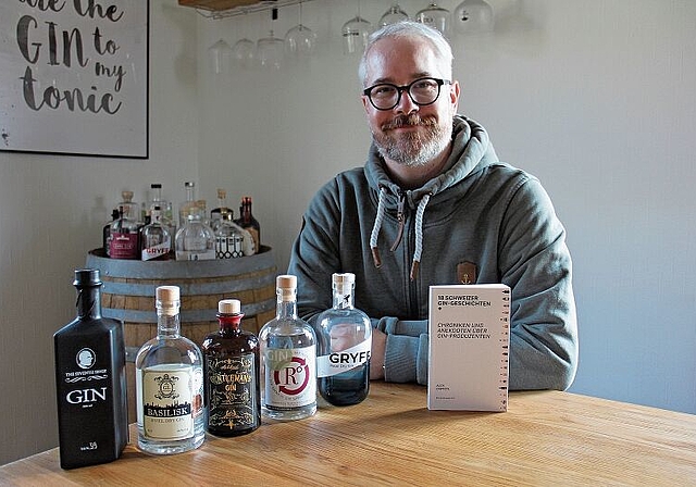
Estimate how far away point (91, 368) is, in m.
0.797
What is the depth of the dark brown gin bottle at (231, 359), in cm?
87.1
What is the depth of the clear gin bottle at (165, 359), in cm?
83.0
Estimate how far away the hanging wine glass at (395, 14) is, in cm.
196.2
